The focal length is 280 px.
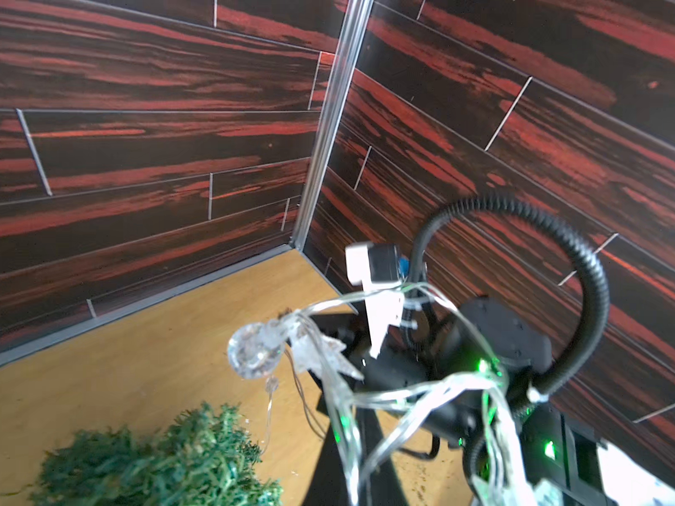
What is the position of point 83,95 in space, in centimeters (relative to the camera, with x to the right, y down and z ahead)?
(-31.0, -18.0, 36.3)

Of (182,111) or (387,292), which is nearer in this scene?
(387,292)

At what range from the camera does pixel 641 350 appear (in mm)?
419

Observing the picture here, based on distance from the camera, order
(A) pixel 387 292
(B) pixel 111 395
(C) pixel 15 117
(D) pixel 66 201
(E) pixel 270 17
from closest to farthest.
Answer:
(A) pixel 387 292 < (C) pixel 15 117 < (D) pixel 66 201 < (E) pixel 270 17 < (B) pixel 111 395

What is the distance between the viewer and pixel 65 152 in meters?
0.38

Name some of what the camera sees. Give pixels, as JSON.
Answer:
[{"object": "wire", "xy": [372, 396]}]

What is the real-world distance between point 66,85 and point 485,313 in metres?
0.50

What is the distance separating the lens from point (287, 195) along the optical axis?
2.550 feet

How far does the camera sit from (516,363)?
0.18 m

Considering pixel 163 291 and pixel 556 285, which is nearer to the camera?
pixel 556 285

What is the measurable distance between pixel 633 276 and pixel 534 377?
0.38m

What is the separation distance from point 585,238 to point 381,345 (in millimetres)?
403

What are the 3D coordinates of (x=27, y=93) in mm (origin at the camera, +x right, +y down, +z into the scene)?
(-341, -164, 329)

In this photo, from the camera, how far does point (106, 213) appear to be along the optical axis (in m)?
0.47

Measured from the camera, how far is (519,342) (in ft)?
0.65

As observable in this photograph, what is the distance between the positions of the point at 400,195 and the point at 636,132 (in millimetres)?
370

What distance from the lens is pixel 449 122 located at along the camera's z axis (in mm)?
511

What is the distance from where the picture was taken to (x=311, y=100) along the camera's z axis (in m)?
0.63
